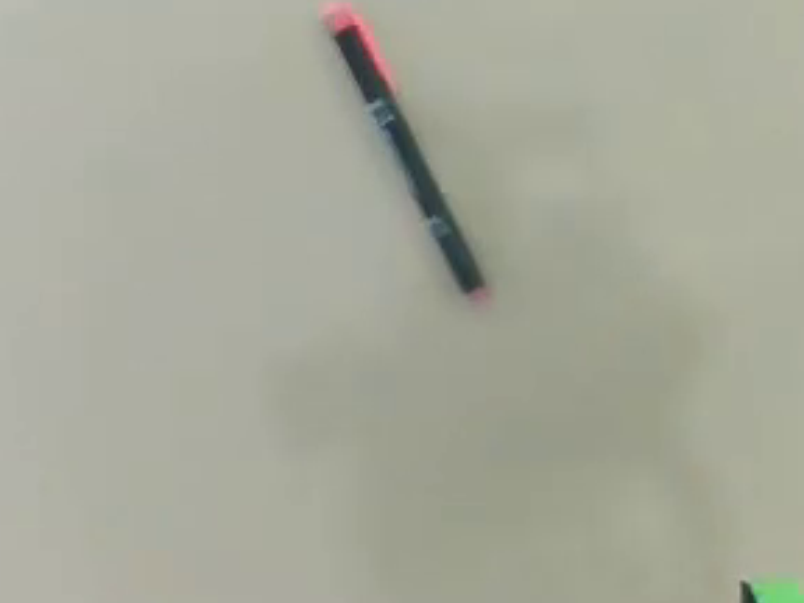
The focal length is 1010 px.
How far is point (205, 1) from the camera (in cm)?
41.8
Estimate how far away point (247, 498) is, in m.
0.439
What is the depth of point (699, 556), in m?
0.424
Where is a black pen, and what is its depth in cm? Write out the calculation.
Pixel: (344, 20)
Edges: (335, 3), (479, 299)
Size in pixels = √((479 - 335)² + (299 - 3)²) = 329 px
Real size ≈ 13.8 cm
Depth = focal length · real size / size in pixels = 1010 · 13.8 / 329 = 42.4 cm
